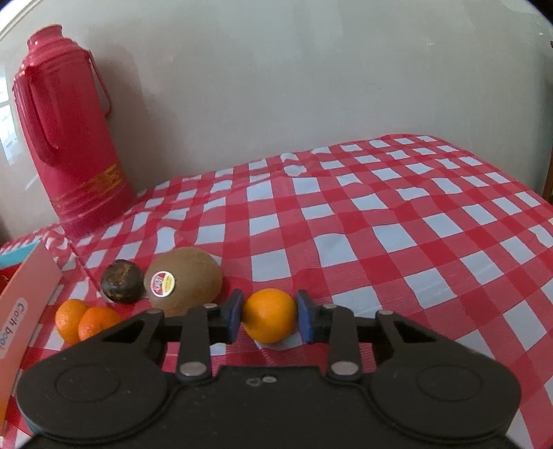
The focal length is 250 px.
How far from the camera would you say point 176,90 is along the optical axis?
0.366 m

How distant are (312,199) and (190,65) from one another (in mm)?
308

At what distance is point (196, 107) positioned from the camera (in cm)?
38.6

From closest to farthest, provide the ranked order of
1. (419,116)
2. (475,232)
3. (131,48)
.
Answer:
(475,232) → (131,48) → (419,116)

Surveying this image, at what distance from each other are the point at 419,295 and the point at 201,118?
40.8cm

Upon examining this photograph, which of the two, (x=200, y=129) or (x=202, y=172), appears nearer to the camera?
(x=200, y=129)

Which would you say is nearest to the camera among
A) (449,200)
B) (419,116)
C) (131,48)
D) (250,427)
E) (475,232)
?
(250,427)

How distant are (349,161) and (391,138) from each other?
0.486ft

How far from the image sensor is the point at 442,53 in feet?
1.098

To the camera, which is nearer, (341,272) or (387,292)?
(387,292)

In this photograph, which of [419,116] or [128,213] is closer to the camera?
[128,213]

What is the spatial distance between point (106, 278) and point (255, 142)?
0.334 metres

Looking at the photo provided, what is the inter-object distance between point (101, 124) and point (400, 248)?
422 mm

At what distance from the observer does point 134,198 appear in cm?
39.3

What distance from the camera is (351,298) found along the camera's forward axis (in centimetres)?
16.2

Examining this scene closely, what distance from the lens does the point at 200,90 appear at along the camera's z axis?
37.2 cm

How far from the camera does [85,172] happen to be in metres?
0.295

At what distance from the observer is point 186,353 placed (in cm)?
6.3

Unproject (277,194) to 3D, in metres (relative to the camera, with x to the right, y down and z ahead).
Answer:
(0.008, -0.046, 0.296)

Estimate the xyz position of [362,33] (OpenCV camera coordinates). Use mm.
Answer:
(162, -353, 327)

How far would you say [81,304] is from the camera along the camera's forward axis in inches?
6.24

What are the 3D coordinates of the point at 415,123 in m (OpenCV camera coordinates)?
(0.293, -0.223, 0.422)

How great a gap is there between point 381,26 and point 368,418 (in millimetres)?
529
